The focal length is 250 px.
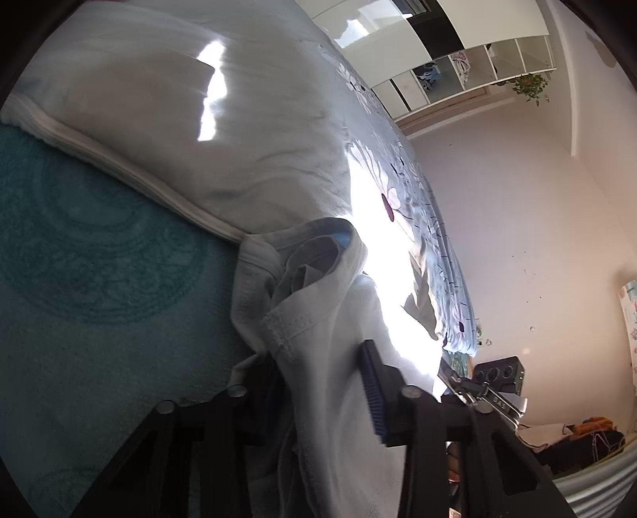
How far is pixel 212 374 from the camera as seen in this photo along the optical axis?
90 mm

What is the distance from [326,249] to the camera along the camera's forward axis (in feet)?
0.442

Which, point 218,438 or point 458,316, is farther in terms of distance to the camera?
point 458,316

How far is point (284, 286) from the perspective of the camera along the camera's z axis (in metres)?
0.124

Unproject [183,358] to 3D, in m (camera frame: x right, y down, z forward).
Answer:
(-0.055, 0.031, 0.082)

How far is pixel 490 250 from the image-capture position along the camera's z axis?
186.5 centimetres

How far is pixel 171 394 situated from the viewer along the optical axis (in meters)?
0.073

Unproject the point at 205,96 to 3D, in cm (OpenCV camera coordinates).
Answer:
(-7.0, -11.1, 10.4)

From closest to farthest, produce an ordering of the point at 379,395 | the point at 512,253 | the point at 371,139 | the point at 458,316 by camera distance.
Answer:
the point at 379,395 < the point at 371,139 < the point at 458,316 < the point at 512,253

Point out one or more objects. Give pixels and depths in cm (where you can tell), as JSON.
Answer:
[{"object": "pale white garment", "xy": [319, 359], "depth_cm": 9.9}, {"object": "teal bed cover", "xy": [100, 319]}]

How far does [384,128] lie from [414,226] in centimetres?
49.4

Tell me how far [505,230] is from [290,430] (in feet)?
8.176

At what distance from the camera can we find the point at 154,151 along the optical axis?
74 millimetres

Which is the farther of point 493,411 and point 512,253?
point 512,253

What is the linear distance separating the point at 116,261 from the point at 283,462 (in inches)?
4.37

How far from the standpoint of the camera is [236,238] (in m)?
0.108

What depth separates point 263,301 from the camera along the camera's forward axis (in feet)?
0.384

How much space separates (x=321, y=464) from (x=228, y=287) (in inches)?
3.57
